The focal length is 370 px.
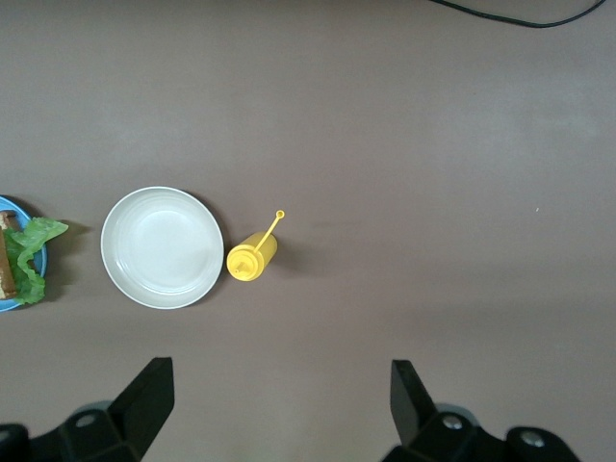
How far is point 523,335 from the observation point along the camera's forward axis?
2.003 ft

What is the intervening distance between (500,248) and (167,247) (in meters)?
0.54

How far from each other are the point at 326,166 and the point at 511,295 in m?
0.37

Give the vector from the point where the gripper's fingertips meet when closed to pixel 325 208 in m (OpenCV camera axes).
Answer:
(0.035, -0.098, 0.428)

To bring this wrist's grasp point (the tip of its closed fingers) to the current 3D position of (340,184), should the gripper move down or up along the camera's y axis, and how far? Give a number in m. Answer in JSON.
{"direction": "up", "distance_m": 0.135}

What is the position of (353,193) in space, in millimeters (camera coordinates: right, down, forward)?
(68, -61, 588)

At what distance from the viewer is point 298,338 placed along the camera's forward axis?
62.4 cm

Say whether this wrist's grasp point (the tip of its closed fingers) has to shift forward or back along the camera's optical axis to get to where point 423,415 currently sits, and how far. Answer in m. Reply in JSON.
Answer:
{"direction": "back", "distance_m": 0.051}

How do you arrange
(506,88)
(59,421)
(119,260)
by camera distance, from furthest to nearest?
(59,421) > (119,260) > (506,88)

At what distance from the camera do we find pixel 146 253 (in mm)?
608

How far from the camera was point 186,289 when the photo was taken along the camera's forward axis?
23.94 inches

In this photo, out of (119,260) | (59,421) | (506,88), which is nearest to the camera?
(506,88)

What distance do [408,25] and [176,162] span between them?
1.350 ft

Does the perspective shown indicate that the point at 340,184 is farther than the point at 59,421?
No

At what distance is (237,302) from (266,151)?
25.1 cm

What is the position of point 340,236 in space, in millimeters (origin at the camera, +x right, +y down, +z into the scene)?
(48, 6, 597)

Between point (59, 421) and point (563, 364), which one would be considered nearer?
point (563, 364)

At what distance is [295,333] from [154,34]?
52.2 centimetres

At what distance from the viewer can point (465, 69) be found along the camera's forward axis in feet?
1.83

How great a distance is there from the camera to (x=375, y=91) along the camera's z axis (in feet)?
1.86

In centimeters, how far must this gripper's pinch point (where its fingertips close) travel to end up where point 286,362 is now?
49.5

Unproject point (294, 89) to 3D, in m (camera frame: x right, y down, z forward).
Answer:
(-0.025, -0.220, 0.569)

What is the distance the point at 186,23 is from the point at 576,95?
0.60m

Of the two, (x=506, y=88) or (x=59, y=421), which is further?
(x=59, y=421)

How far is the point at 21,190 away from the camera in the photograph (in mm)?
607

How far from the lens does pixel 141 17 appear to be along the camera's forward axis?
1.845 ft

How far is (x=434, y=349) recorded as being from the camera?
619mm
